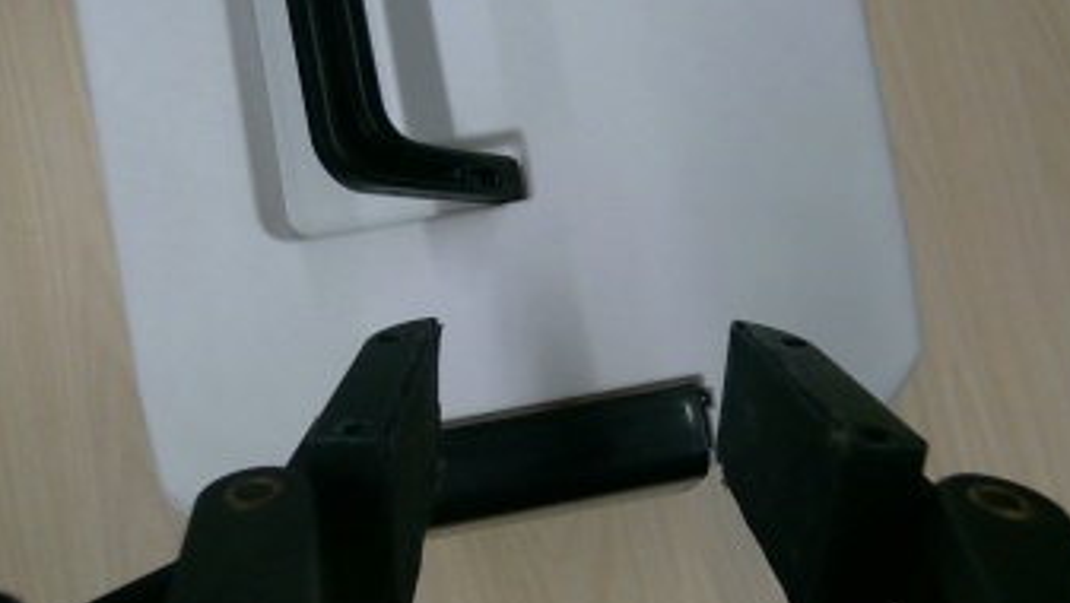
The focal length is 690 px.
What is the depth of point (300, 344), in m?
0.147
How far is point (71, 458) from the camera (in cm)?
28.7
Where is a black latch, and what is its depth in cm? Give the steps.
Pixel: (563, 452)
Edge pixels: (560, 402), (579, 498)
Span in the image = sqrt((579 - 560)^2 + (498 - 402)^2) = 98 px
Physical span ≈ 2.2 cm
Depth = focal length * physical span / span in the image = 690 * 2.2 / 98 = 15.5 cm
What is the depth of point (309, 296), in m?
0.148
